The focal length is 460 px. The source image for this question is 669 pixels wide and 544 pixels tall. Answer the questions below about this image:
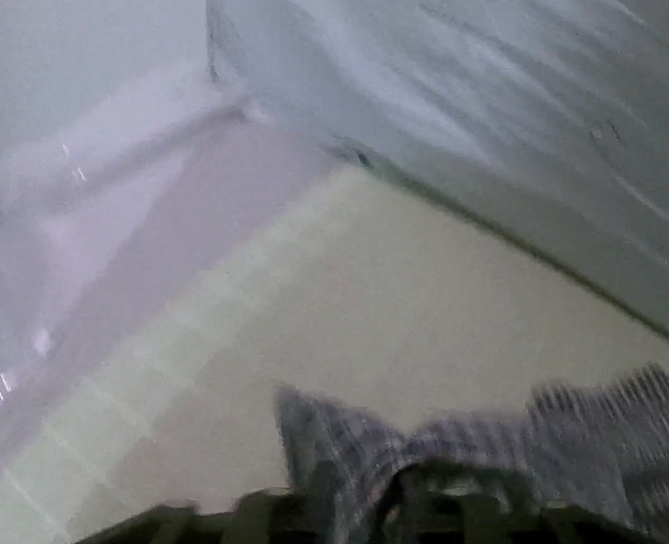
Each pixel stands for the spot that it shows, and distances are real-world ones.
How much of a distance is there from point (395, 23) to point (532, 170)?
210mm

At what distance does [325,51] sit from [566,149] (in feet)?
0.963

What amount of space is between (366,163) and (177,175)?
0.226 metres

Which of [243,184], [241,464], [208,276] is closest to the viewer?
[241,464]

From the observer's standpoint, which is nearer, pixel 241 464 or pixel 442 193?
pixel 241 464

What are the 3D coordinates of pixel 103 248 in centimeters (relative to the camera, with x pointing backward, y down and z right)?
(-40.6, -3.0, -22.4)

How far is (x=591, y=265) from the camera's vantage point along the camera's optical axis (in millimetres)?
462

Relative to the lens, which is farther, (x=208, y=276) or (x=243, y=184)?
(x=243, y=184)

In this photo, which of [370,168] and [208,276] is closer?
[208,276]

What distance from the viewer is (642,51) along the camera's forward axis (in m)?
0.297

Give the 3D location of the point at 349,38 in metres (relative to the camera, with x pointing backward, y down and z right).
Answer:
(-0.476, -0.268, 0.012)

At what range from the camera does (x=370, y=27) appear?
45.4 cm

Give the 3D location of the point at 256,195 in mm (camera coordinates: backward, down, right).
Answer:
(-499, -85, -86)

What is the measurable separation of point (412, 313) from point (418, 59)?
264mm

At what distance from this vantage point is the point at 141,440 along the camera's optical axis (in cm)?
27.4

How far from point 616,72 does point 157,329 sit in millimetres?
447

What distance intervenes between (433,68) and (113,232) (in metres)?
0.360

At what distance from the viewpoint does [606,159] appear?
0.378 meters

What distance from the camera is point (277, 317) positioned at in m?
0.372

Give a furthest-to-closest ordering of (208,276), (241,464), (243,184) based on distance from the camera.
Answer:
(243,184) → (208,276) → (241,464)

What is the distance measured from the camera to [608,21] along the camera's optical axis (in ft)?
0.987

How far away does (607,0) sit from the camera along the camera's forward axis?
0.944 feet

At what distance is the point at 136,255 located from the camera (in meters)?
0.405
